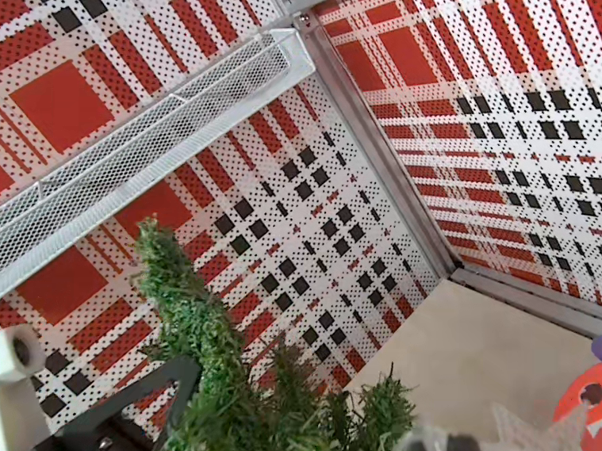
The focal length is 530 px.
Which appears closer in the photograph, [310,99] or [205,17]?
[205,17]

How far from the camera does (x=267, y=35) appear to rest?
2.279 feet

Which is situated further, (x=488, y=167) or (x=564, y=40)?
(x=488, y=167)

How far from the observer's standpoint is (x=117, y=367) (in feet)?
2.43

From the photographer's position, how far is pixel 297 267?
80.5 centimetres

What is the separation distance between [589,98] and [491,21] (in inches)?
4.50

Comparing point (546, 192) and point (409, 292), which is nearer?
point (546, 192)

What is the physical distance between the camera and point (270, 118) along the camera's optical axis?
0.76 meters

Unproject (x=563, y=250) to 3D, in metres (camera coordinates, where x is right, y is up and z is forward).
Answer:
(0.332, -0.031, 0.622)

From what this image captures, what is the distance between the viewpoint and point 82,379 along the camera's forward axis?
28.67 inches

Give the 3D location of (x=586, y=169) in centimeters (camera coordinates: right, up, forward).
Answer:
(29.0, 5.3, 48.9)

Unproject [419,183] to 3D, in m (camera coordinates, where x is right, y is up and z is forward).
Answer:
(0.185, 0.061, 0.803)

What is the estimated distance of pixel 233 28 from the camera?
0.72 meters

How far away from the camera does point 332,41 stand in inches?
28.94

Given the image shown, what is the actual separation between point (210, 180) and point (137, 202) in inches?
3.42

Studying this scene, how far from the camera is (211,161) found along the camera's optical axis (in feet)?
2.42

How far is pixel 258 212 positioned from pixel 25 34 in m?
0.32

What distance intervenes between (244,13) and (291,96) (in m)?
0.12

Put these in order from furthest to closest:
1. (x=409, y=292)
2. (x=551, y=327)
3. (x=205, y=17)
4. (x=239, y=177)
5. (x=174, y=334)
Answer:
(x=409, y=292), (x=239, y=177), (x=205, y=17), (x=551, y=327), (x=174, y=334)

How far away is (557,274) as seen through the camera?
2.172 ft

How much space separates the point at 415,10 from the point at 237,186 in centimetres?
33.3

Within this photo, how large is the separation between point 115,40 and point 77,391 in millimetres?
385

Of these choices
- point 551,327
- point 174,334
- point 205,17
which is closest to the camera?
point 174,334
